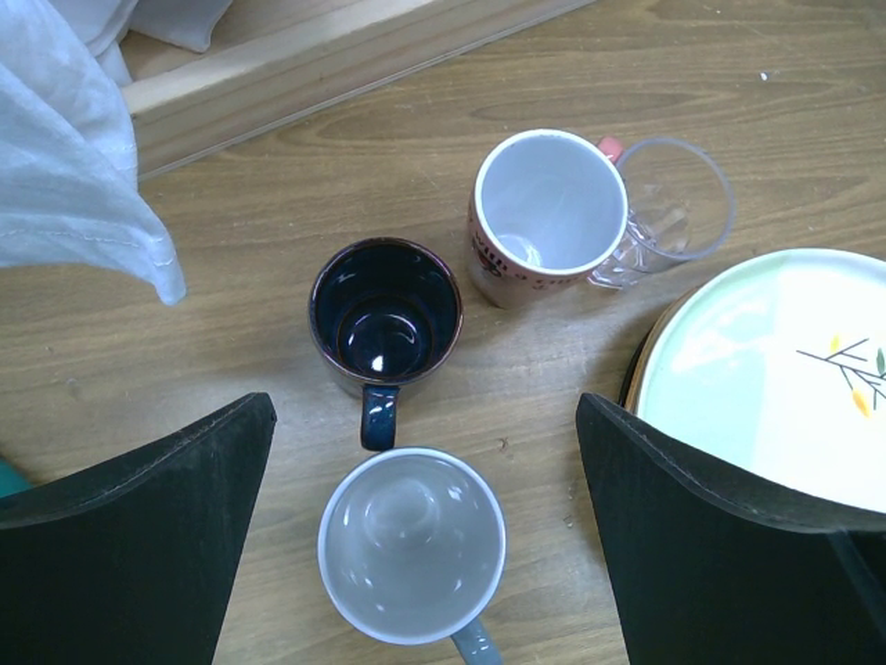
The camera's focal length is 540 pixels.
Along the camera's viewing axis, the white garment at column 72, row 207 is 119 mm out.
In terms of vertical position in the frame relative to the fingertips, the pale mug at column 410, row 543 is further down.
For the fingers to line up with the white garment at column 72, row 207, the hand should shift 77 mm to the left.
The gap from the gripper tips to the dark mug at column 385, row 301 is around 139 mm.
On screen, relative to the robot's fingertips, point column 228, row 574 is lower.
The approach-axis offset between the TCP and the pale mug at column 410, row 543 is 13 mm.
